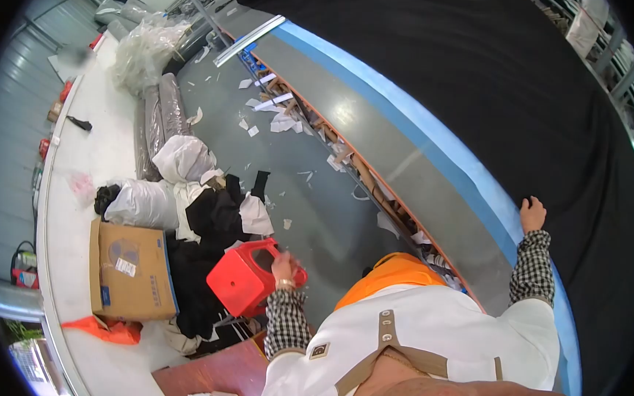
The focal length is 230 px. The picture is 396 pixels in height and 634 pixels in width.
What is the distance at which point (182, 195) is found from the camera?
4.859 ft

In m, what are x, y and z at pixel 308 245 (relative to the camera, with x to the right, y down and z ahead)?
(-0.051, 0.299, 1.395)

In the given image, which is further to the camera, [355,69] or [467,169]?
[355,69]

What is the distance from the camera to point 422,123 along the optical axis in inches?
23.40

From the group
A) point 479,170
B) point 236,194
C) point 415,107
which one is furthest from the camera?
point 236,194

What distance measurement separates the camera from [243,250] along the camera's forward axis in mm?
1110

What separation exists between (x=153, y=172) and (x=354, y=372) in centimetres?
226.3

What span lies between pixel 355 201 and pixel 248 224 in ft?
2.291

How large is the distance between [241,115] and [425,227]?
1743 mm

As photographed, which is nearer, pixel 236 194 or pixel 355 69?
pixel 355 69

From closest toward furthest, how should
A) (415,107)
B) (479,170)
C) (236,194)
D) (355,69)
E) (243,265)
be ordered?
1. (479,170)
2. (415,107)
3. (355,69)
4. (243,265)
5. (236,194)

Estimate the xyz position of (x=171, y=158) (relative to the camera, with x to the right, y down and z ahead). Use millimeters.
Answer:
(-1114, -297, 1442)

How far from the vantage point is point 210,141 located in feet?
6.096

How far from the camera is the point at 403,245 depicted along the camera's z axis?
1.282m

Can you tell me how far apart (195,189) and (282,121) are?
2.747 ft

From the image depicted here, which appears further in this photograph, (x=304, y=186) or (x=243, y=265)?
(x=304, y=186)

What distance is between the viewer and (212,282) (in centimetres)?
101.8

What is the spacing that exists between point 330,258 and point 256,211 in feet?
1.871

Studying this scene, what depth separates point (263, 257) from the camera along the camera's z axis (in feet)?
4.324

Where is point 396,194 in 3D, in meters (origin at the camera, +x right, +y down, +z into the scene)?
(0.215, -0.010, 0.588)

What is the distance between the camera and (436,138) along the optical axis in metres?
0.577

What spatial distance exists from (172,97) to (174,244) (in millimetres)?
1628

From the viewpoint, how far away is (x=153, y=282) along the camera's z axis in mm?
956
